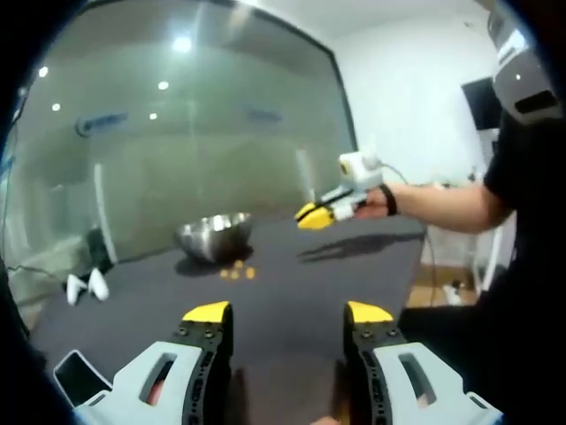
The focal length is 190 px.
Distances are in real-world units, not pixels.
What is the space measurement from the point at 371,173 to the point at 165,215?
677 mm

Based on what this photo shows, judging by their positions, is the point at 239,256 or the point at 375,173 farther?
the point at 239,256

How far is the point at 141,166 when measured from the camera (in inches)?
19.88

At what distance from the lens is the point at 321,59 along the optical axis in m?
1.285

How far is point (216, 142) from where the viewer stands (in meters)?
0.719

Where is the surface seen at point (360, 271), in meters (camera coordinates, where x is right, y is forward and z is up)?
(0.113, 0.275, -0.090)

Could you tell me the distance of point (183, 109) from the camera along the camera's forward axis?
0.591 meters

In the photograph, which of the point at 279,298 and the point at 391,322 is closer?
the point at 391,322

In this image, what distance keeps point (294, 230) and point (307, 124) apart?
0.851 m

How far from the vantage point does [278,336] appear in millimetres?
168

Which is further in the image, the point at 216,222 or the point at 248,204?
the point at 248,204

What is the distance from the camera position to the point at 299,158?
107.5 cm

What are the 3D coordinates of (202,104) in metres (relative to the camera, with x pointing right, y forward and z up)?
(-0.377, 0.649, 0.483)

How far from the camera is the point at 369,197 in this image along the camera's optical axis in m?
0.327

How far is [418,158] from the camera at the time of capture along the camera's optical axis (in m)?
1.314

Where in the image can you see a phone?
(75,376)

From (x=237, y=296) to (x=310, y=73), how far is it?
1.554m

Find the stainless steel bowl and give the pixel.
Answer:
(214,235)

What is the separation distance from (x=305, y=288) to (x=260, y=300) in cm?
6.8
